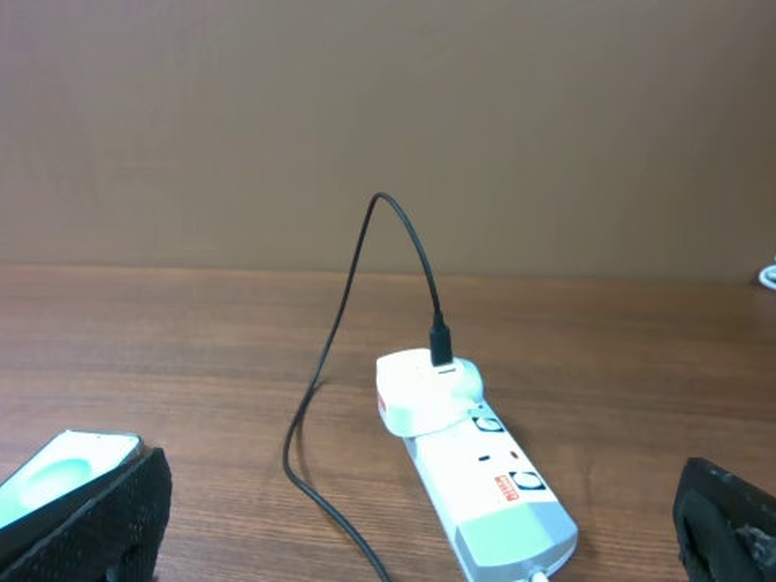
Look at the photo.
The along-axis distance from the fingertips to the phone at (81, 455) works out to 20 cm.
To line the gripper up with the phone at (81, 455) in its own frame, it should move 24 cm left and 18 cm down.
